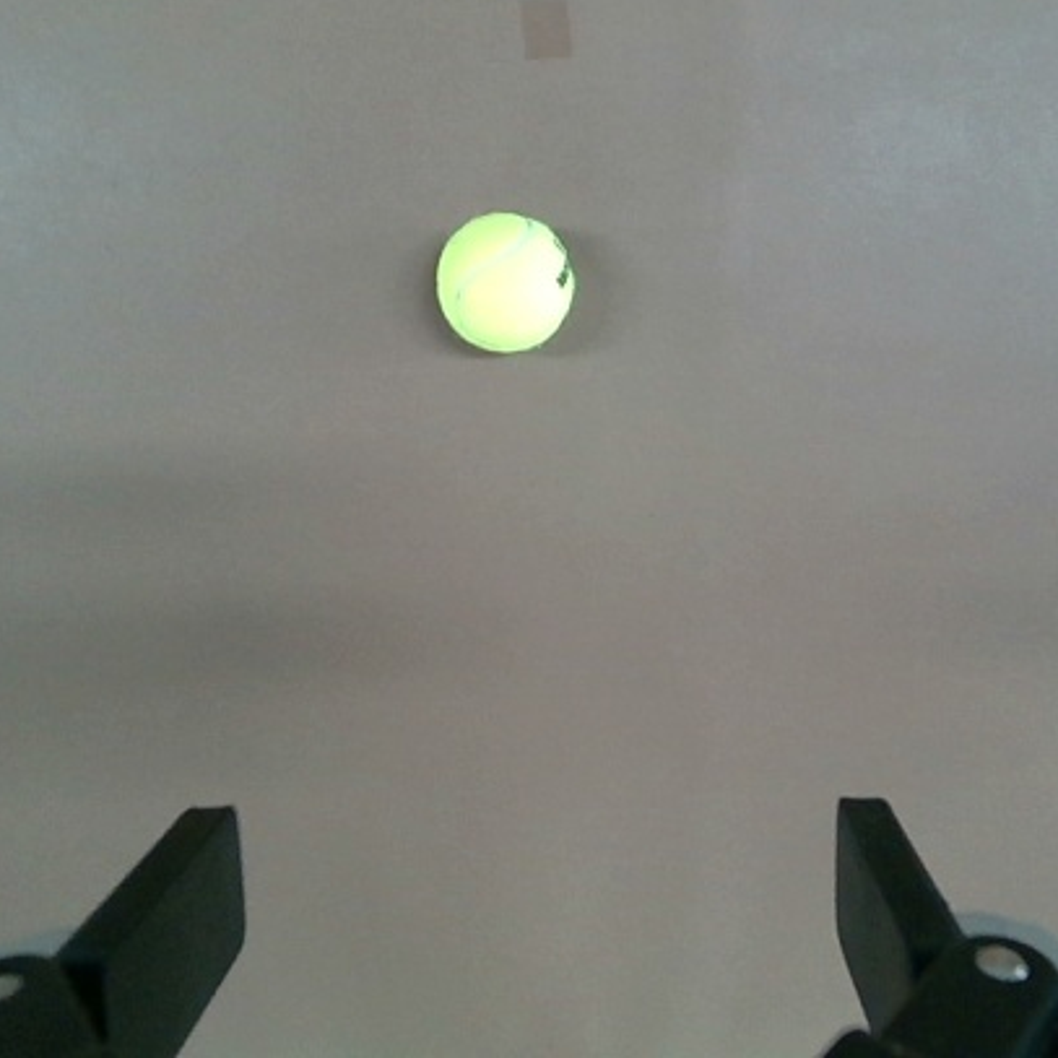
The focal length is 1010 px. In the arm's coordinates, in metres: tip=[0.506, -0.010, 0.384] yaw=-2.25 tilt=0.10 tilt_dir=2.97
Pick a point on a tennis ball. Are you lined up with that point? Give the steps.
Tennis ball: pixel (505, 271)
Where the gripper would land: (554, 434)
Offset right in the image ≈ -0.020 m
Offset up in the image ≈ 0.089 m
Image right, in the arm's axes = (cos(yaw), sin(yaw)) = (cos(-2.25), sin(-2.25)) = (-0.628, -0.778)
Image up, in the arm's axes = (-sin(yaw), cos(yaw)) = (0.778, -0.628)
Move = offset right * image right + offset up * image up = -0.020 * (-0.628, -0.778) + 0.089 * (0.778, -0.628) = (0.082, -0.040) m
Target = tip + move = (0.506, -0.010) + (0.082, -0.040) = (0.588, -0.050) m
Length of the move = sqrt(0.082^2 + (-0.040)^2) = 0.091 m
Lined up (within 0.02 m)? 0.091 >= 0.02, so no
